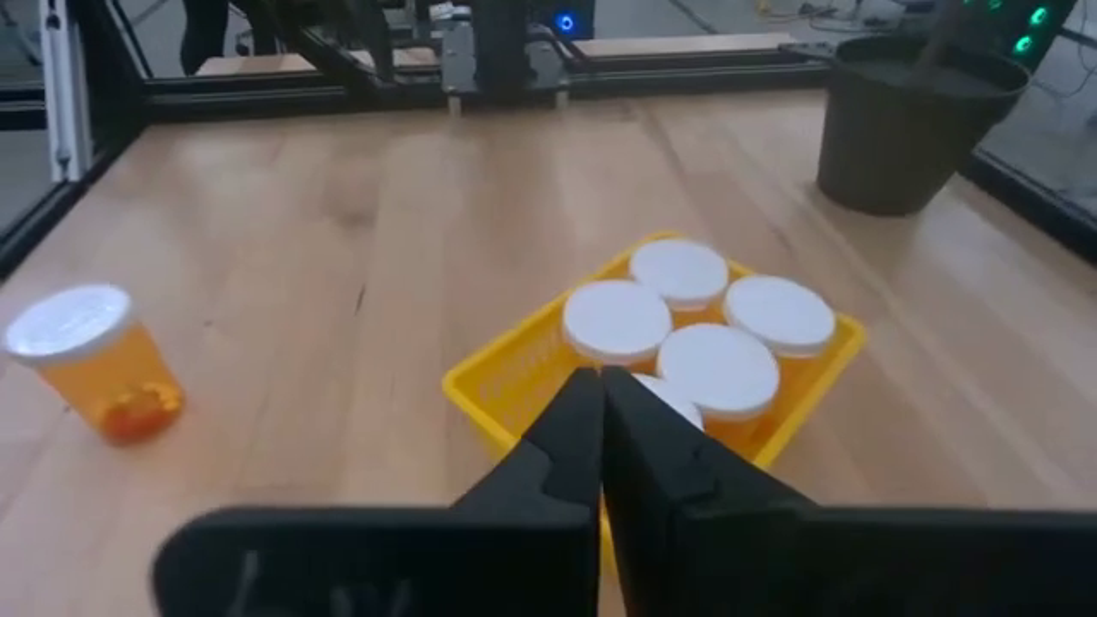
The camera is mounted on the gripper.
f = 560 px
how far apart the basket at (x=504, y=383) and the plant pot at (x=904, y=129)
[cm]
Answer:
31.8cm
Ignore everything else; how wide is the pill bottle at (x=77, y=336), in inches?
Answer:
1.8in
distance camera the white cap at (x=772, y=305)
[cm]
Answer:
24.1cm
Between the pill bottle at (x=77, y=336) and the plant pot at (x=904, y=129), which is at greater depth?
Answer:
The plant pot
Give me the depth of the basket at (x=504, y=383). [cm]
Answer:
24.6cm
